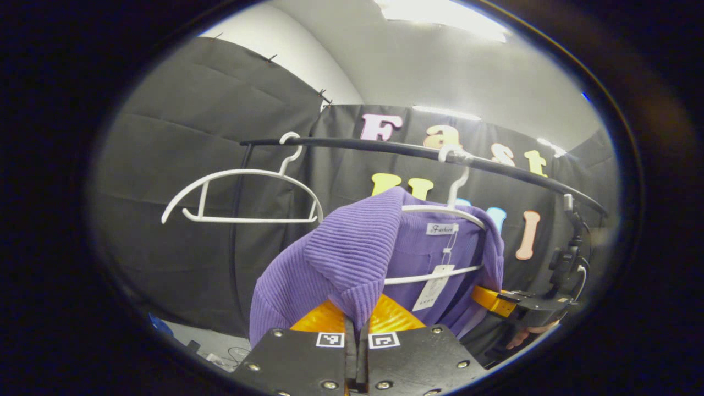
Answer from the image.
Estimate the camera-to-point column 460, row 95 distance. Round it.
1.82 meters from the camera.
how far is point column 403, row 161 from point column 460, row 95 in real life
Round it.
I get 2.20 meters.
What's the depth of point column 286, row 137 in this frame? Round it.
Around 0.29 meters.
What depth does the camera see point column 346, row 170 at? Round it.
Point column 346, row 170 sits about 1.04 meters away.
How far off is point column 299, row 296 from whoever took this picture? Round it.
It's 0.13 meters away.
